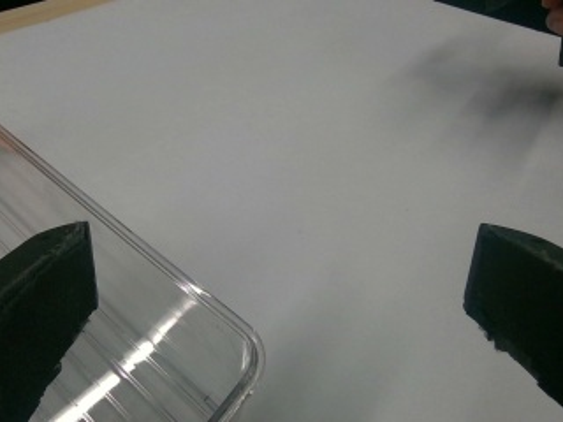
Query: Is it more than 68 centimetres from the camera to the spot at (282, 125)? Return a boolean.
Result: False
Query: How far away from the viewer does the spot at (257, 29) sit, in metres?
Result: 0.40 metres
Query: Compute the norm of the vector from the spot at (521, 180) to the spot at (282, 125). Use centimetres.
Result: 18 centimetres
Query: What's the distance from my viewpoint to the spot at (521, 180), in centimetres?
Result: 29 centimetres
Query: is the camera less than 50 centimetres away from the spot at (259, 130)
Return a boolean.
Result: True
